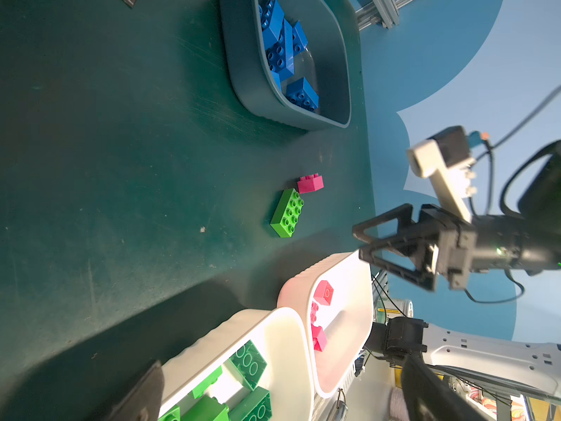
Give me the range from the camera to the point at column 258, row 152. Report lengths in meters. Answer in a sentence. Measured from the camera, the point at column 258, row 152 is 0.320 m away.
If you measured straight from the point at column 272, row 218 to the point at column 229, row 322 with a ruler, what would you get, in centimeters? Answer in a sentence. The distance from the point at column 272, row 218 to the point at column 229, row 322 is 14.0 cm.
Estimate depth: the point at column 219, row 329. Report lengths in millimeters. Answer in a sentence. From the viewpoint of this photo, the point at column 219, row 329 is 237 mm away.
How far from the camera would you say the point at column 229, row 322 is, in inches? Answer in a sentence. Relative to the camera, the point at column 229, row 322 sits at a depth of 9.6 in.
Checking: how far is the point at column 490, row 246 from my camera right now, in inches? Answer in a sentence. From the lens, the point at column 490, row 246 is about 9.4 in away.
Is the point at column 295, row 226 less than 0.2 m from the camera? no
